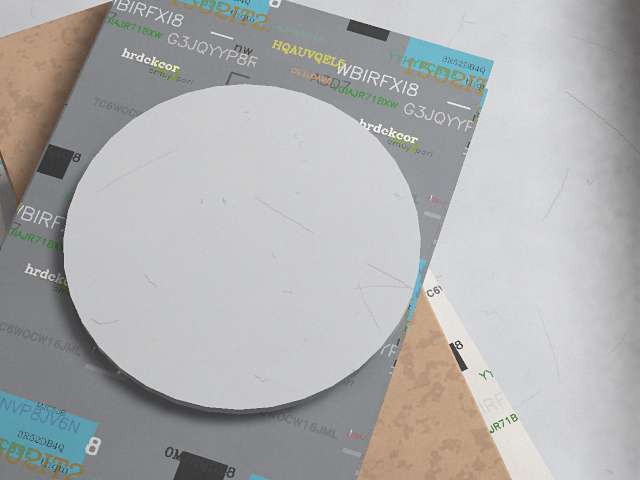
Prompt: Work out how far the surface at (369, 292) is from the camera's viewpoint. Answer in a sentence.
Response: From the viewpoint of this photo, the surface at (369, 292) is 18.0 inches away.

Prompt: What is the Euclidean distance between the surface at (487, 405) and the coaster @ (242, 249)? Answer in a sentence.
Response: In the real scene, the surface at (487, 405) and the coaster @ (242, 249) are separated by 5.6 inches, point to point.

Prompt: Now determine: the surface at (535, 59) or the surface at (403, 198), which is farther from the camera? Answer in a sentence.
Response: Between the surface at (535, 59) and the surface at (403, 198), the more distant from the lens is the surface at (535, 59).

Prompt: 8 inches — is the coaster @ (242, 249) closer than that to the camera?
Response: no

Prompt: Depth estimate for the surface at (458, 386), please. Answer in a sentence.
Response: Along the camera's viewing axis, the surface at (458, 386) is 18.5 inches out.

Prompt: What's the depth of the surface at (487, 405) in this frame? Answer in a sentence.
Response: Along the camera's viewing axis, the surface at (487, 405) is 22.4 inches out.

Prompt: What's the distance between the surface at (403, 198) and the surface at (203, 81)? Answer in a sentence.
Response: From the surface at (403, 198) to the surface at (203, 81) it is 2.8 inches.

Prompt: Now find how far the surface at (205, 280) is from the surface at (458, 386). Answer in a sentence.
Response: The estimated distance from the surface at (205, 280) to the surface at (458, 386) is 3.1 inches.

